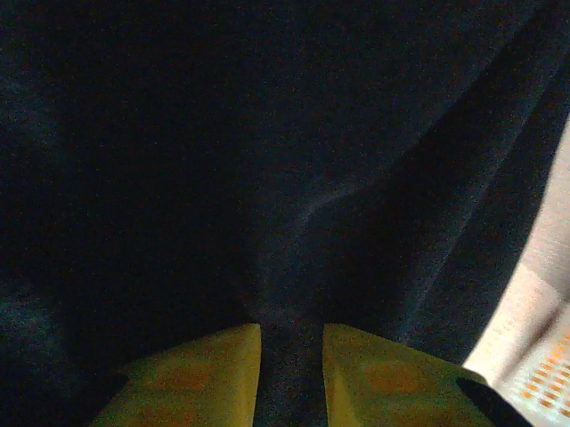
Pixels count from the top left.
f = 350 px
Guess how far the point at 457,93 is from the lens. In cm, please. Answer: Its depth is about 12.2 cm.
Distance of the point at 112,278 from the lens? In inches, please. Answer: Estimated at 2.7 in.
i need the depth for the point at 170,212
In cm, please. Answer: About 7.3 cm from the camera.
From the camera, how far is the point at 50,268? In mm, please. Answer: 61 mm or so.
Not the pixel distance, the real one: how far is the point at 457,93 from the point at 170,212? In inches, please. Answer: I'd say 4.2 in.
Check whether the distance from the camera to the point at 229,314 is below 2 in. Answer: no
